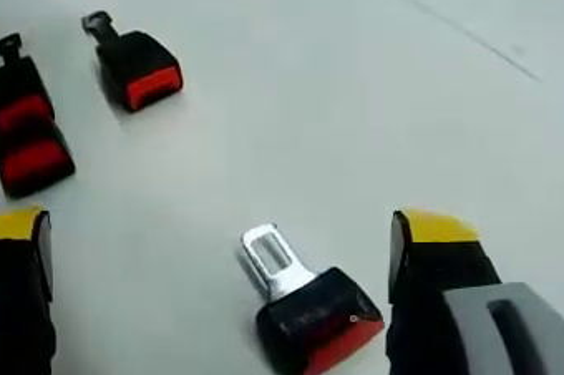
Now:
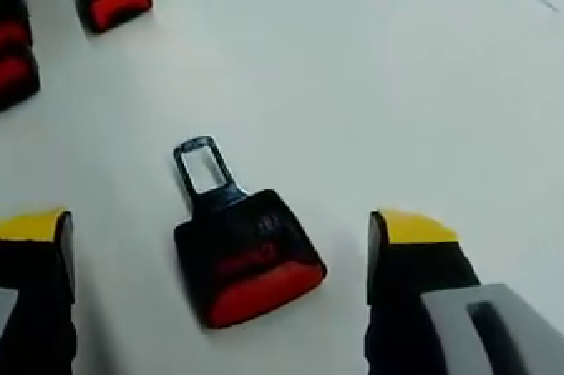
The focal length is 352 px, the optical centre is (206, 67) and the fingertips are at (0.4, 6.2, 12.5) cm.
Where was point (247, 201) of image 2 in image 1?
[318, 279]
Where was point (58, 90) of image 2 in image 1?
[98, 174]
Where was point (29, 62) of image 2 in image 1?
[60, 142]
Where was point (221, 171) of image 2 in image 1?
[286, 255]
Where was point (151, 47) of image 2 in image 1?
[189, 133]
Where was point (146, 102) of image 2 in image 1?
[197, 190]
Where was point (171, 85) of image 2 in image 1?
[218, 173]
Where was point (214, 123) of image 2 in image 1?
[265, 208]
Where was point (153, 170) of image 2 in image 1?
[217, 257]
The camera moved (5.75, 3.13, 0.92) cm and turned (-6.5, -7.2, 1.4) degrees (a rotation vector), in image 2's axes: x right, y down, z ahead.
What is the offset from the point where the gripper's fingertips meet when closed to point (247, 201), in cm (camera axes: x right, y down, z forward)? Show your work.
Same point in image 1: (318, 279)
Lens distortion: too large to triangulate
Estimated depth ≈ 13.3 cm
Right of the camera ≈ 1.7 cm
Down from the camera ≈ 5.4 cm
From the fingertips = (right, down, depth) - fingertips = (1.7, 5.4, 13.3) - (0.4, 6.2, 12.5) = (1.3, -0.8, 0.8) cm
Is that point where the fingertips would close? maybe
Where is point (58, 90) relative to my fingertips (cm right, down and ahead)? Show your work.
Same point in image 1: (98, 174)
Lens distortion: small
With the camera's turn undone = (98, 174) rotated by (6.5, 7.2, -1.4) degrees = (149, 131)
Shift in x = 149 - 58 = 91 px
Pixels from centre = 149 - 206 = -57 px
Depth = (focal length · move right - pixels from centre · move ahead) / shift = (352 · 5.75 - (-57) · 0.92) / 91 = (2024 - (-52.44)) / 91 = 2076.44 / 91 = 22.8 cm
Right of the camera ≈ -10.2 cm
Down from the camera ≈ 1.6 cm
From the fingertips = (right, down, depth) - fingertips = (-10.2, 1.6, 22.8) - (0.4, 6.2, 12.5) = (-10.6, -4.6, 10.3) cm
Is that point where the fingertips would close? no
